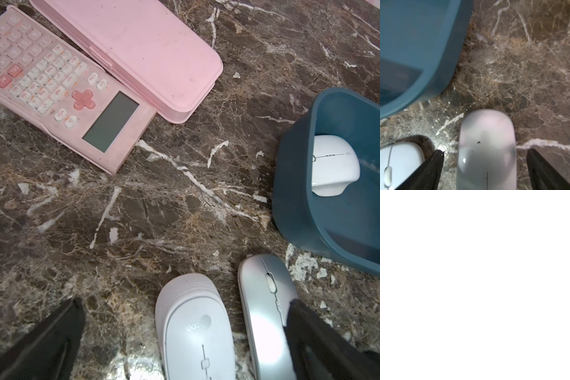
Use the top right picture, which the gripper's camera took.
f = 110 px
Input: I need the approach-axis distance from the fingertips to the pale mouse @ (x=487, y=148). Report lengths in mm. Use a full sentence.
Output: To be level with the pale mouse @ (x=487, y=148), the gripper must still advance 5mm.
